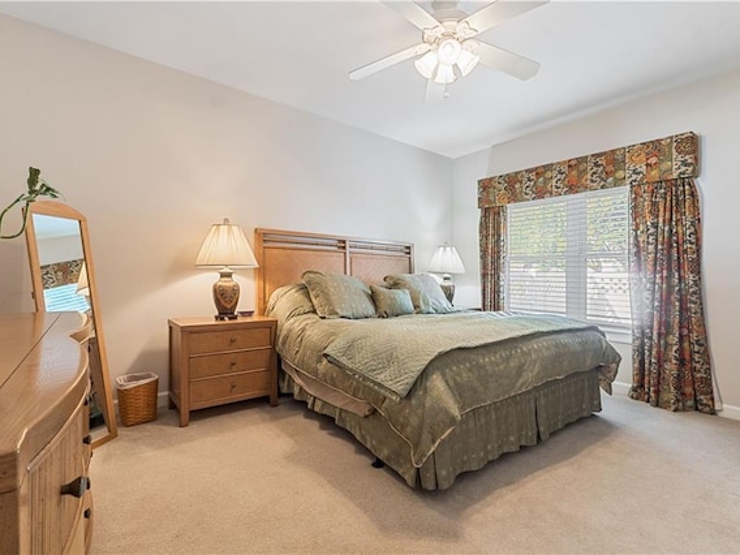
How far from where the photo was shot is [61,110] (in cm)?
243

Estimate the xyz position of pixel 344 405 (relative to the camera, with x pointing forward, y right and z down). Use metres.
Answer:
(2.22, -0.16, 0.79)

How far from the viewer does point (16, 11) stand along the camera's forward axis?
7.29ft

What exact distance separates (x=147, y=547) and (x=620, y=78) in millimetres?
4300

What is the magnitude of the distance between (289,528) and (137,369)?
1921mm

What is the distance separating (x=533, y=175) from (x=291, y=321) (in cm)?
309

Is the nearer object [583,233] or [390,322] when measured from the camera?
[390,322]

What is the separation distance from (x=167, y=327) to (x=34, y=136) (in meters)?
1.55

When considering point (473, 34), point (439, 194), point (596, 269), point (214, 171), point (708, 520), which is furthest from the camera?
point (439, 194)

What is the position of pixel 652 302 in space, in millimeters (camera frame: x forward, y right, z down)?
(3154, 2425, 218)

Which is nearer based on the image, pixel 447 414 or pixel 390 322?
pixel 447 414

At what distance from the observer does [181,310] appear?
2954mm

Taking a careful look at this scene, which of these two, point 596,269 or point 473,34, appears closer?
point 473,34

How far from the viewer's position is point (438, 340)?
75.9 inches

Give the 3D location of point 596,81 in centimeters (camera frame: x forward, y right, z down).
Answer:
(305, 189, -164)

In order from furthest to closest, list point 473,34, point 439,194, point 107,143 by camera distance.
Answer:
point 439,194
point 107,143
point 473,34

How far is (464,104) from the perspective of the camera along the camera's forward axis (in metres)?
3.45

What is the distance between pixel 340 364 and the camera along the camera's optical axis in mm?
2159

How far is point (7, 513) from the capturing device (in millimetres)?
392

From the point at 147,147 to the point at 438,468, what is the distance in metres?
2.98

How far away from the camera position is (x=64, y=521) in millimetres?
704

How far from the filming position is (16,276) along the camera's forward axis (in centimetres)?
227

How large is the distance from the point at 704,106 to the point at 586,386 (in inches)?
98.3
